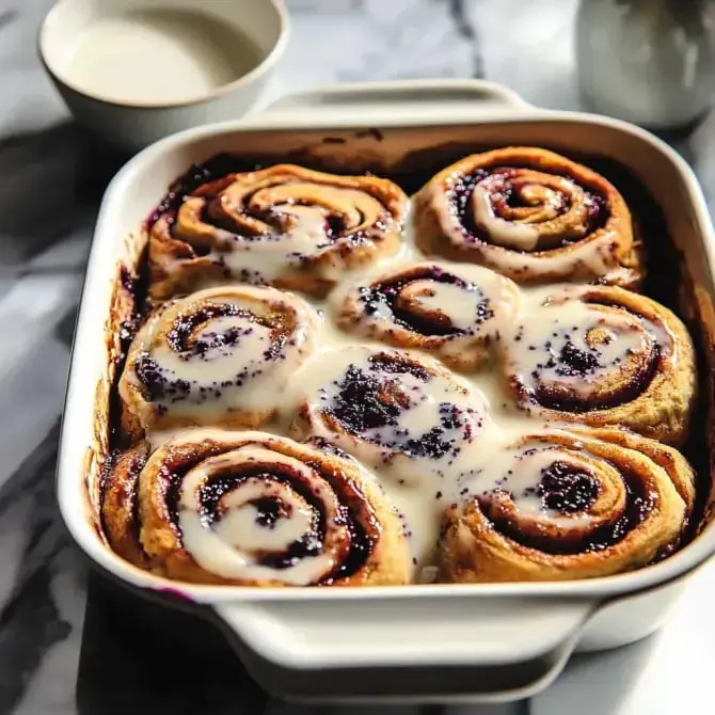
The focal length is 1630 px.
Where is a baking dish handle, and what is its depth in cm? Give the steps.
Position in the image: (416, 642)
Edge pixels: (231, 630), (573, 646)
Size in pixels = √((573 − 231)² + (646 − 630)²) = 342 px
Real size ≈ 12.0 cm
Distance = focal length × real size ÷ size in pixels = 1630 × 12.0 ÷ 342 = 57.2 cm
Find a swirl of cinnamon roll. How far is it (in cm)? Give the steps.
Position in the image: (254, 513)
Edge pixels: (105, 494), (401, 533)
Size in pixels = √((401 − 105)² + (533 − 494)²) = 299 px
Real size ≈ 11.7 cm
Distance = focal length × real size ÷ size in pixels = 1630 × 11.7 ÷ 299 = 63.8 cm
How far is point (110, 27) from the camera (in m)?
0.911
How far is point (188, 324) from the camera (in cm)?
71.8
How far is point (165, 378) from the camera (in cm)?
69.3
